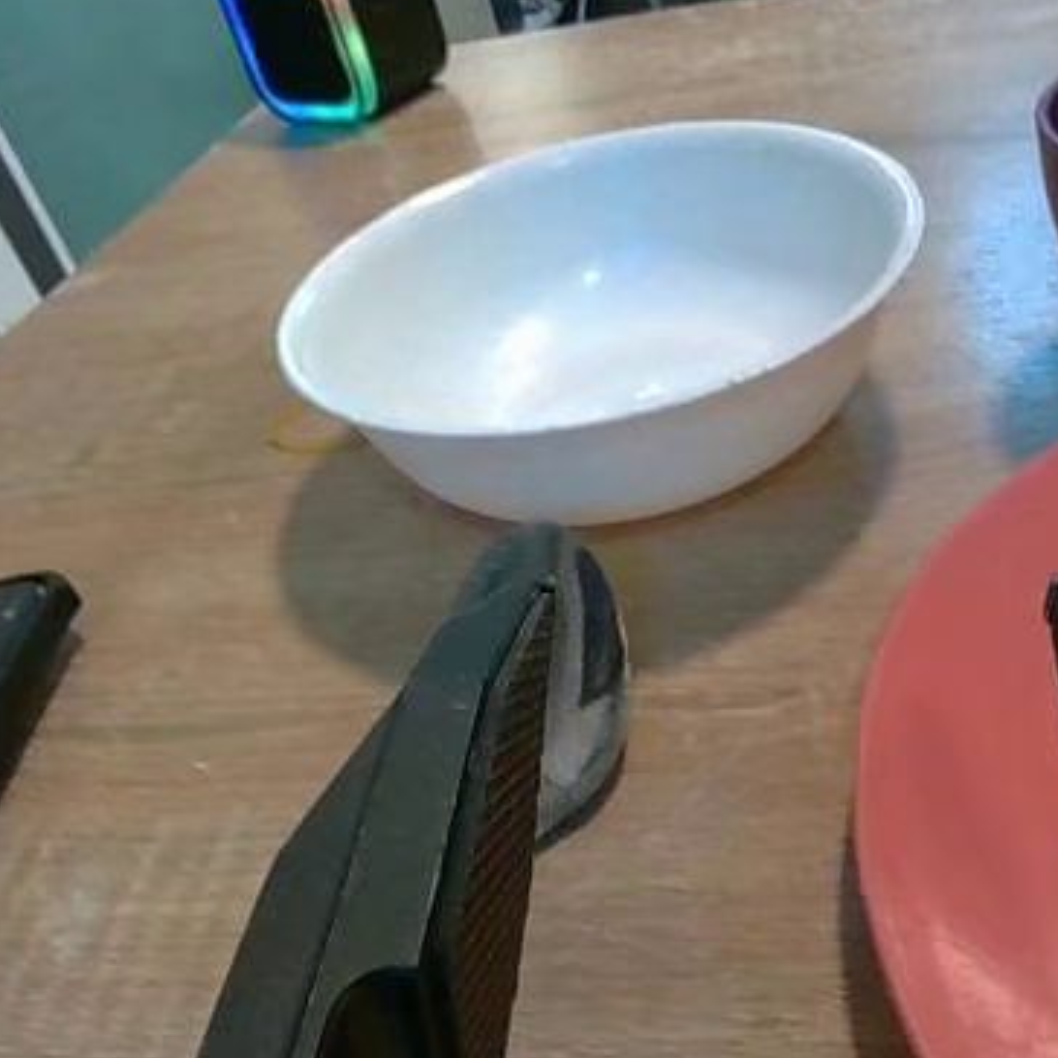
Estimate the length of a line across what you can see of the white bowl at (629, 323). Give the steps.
True span ≈ 13.4 cm
Opposite edges: (330, 409), (917, 241)
Apparent span = √((917 − 330)² + (409 − 241)²) = 611 px
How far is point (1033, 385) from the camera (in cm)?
28.9
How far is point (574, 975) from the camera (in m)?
0.182
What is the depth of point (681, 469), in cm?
25.1
